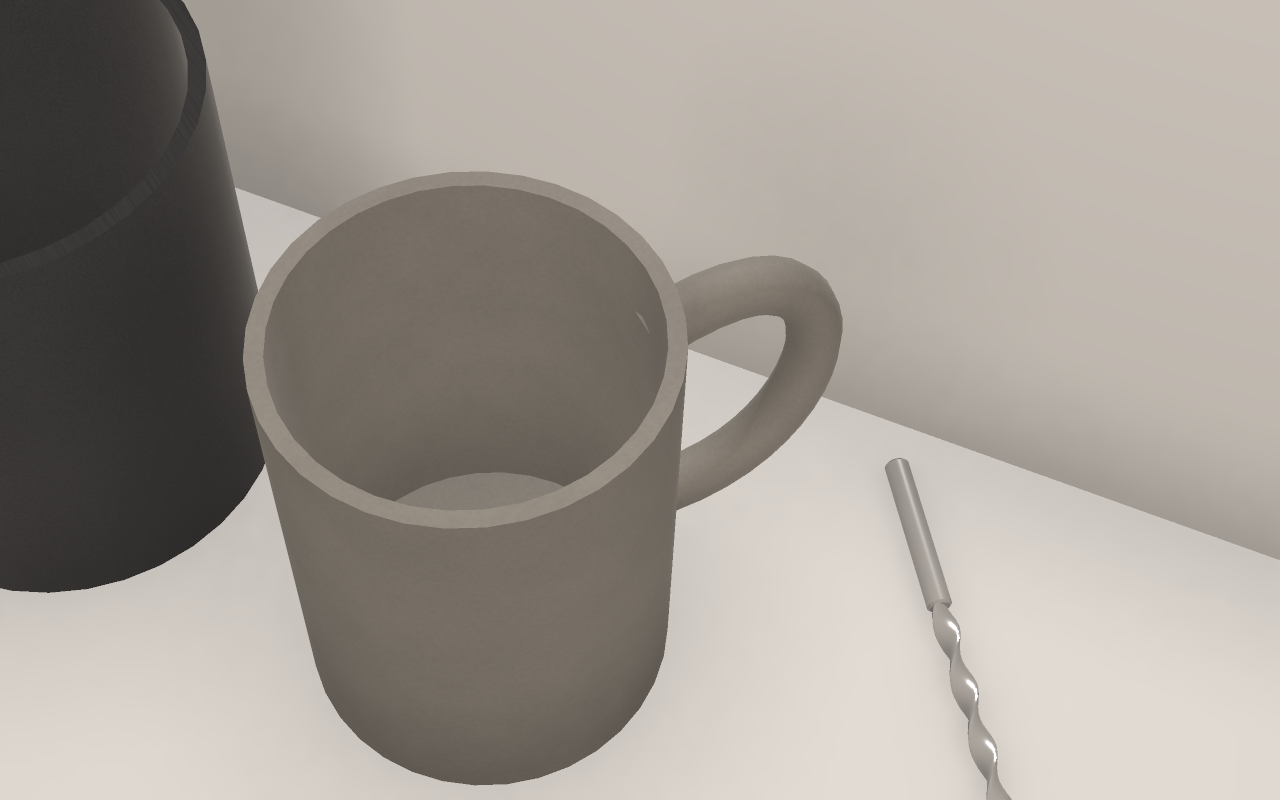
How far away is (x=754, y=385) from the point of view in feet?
1.306

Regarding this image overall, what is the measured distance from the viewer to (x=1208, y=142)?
303mm

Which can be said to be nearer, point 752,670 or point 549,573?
point 549,573

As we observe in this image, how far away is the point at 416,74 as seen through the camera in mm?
369

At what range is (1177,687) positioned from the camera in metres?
0.361

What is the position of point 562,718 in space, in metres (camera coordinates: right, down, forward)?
(-0.013, 0.054, 0.332)

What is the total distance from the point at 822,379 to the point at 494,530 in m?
0.091

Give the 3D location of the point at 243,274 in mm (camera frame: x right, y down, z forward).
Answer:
(-72, -23, 351)

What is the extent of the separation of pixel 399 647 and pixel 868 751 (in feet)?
0.311

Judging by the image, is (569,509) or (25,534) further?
(25,534)

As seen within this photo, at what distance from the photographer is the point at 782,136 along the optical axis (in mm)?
341

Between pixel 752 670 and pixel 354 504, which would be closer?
pixel 354 504

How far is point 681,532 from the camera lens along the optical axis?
37.8cm

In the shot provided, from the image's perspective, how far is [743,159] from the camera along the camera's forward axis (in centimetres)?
35.0

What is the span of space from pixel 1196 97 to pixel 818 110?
0.065m

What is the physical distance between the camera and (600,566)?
297mm

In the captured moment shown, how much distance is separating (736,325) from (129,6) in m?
0.131
